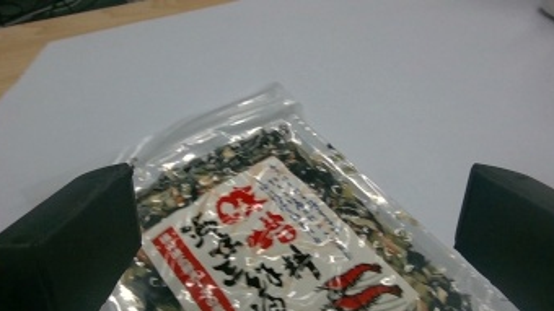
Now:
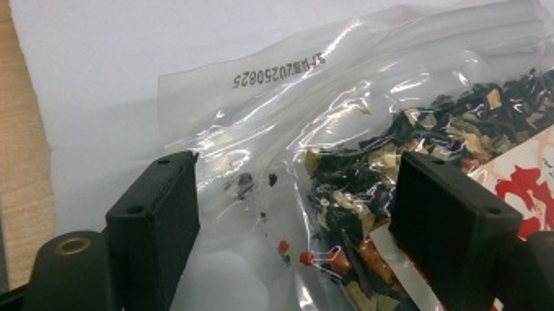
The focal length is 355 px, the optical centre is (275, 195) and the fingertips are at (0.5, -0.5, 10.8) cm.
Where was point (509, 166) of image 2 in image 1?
[228, 188]
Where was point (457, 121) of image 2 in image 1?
[197, 170]
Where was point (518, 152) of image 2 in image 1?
[237, 179]
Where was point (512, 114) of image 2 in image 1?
[239, 159]
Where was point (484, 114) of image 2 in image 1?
[220, 162]
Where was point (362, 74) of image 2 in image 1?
[144, 159]
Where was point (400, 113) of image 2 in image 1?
[162, 173]
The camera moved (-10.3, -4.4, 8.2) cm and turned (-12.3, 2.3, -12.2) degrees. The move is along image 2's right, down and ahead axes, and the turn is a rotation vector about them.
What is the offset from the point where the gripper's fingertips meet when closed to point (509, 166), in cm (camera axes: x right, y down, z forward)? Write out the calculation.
In image 1: (228, 188)
Lens distortion: small
Corrected for the turn = (228, 188) rotated by (12.3, -2.3, 12.2) degrees = (223, 99)
Disparity in x = 223 - 509 = -286 px
Pixels from centre = 223 - 275 = -52 px
Depth = (focal length * move right - pixels from centre * move ahead) / disparity = (355 * (-10.3) - (-52) * 8.2) / (-286) = (-3656.5 - (-426.4)) / (-286) = -3230.1 / (-286) = 11.3 cm
Right of the camera = (x - centre x) * depth / focal length = (509 - 275) * 11.3 / 355 = 7.4 cm
Down from the camera = (y - centre y) * depth / focal length = (166 - 195) * 11.3 / 355 = -0.9 cm
From the fingertips = (right, down, depth) - fingertips = (7.4, -0.9, 11.3) - (0.5, -0.5, 10.8) = (6.9, -0.4, 0.5) cm
Between the fingers? no
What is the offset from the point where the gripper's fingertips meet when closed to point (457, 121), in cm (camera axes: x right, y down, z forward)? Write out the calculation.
In image 1: (197, 170)
Lens distortion: small
Corrected for the turn = (197, 170) rotated by (12.3, -2.3, 12.2) degrees = (194, 72)
Disparity in x = 194 - 457 = -263 px
Pixels from centre = 194 - 275 = -81 px
Depth = (focal length * move right - pixels from centre * move ahead) / disparity = (355 * (-10.3) - (-81) * 8.2) / (-263) = (-3656.5 - (-664.2)) / (-263) = -2992.3 / (-263) = 11.4 cm
Right of the camera = (x - centre x) * depth / focal length = (457 - 275) * 11.4 / 355 = 5.8 cm
Down from the camera = (y - centre y) * depth / focal length = (121 - 195) * 11.4 / 355 = -2.4 cm
From the fingertips = (right, down, depth) - fingertips = (5.8, -2.4, 11.4) - (0.5, -0.5, 10.8) = (5.3, -1.9, 0.6) cm
Between the fingers? no
